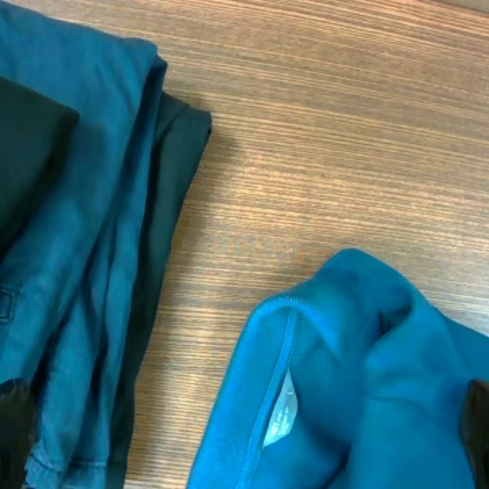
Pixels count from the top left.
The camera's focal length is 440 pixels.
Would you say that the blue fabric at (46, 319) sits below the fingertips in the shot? No.
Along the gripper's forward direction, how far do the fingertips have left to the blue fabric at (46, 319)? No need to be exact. 8 centimetres.
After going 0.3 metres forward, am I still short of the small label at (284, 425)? No.
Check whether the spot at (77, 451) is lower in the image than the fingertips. Yes.
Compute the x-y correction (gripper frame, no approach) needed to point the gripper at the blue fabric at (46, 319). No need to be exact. Left 9 centimetres / down 4 centimetres.
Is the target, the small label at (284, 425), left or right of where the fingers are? Right.
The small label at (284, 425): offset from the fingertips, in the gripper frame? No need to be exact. Right 2 centimetres / down 13 centimetres / forward 11 centimetres.
